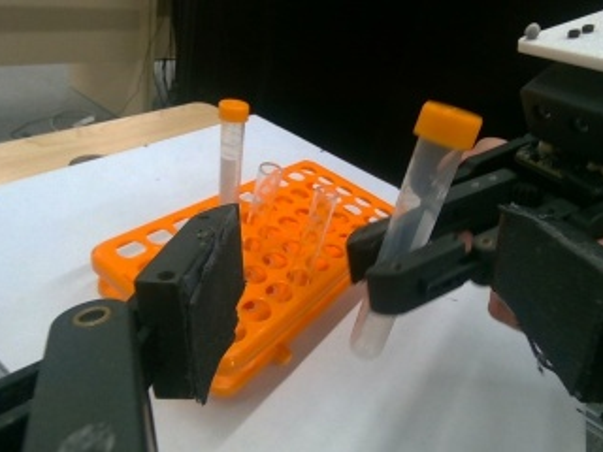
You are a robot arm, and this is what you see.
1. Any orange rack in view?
yes
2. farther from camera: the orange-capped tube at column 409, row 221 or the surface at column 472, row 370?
surface at column 472, row 370
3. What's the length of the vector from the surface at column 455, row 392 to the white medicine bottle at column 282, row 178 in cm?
not visible
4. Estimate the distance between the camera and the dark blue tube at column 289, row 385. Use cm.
not visible
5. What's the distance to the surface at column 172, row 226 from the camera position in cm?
29.9
